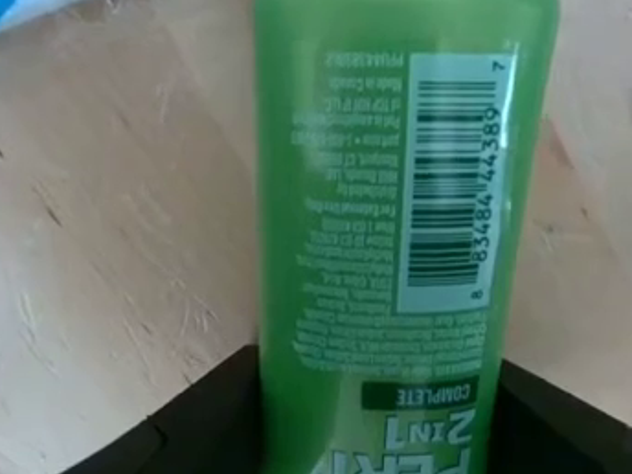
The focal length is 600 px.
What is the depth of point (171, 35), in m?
0.09
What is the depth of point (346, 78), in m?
0.07
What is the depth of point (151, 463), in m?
0.06
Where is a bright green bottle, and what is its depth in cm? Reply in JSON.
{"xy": [403, 214], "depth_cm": 7.4}
